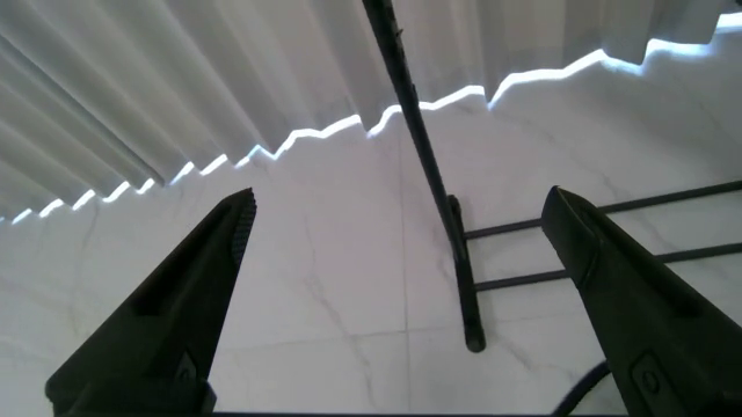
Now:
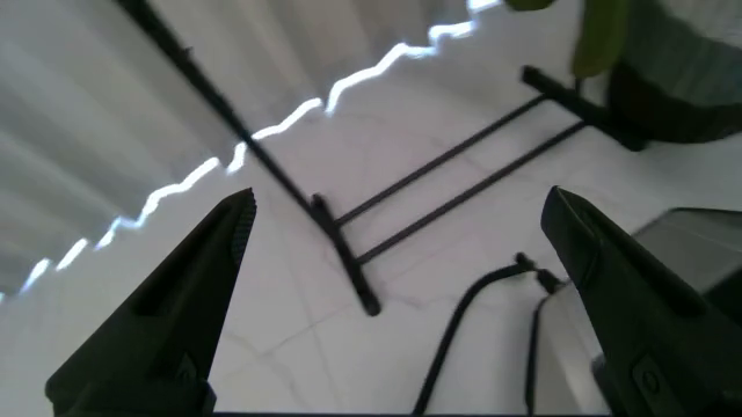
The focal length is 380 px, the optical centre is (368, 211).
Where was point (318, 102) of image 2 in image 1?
[480, 90]
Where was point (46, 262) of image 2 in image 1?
[192, 165]
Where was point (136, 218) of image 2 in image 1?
[274, 150]
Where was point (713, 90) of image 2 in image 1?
out of view
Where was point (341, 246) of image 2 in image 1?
[462, 261]
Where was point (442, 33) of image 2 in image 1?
[657, 49]
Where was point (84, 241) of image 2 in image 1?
[224, 157]
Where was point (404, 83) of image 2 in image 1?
[591, 100]
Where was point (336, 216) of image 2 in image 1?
[467, 227]
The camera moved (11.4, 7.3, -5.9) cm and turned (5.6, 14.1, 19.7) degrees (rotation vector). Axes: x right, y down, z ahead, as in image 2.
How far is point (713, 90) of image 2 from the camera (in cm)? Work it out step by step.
Match in image 1: out of view, so can't triangulate
Depth by eye: about 67.5 cm
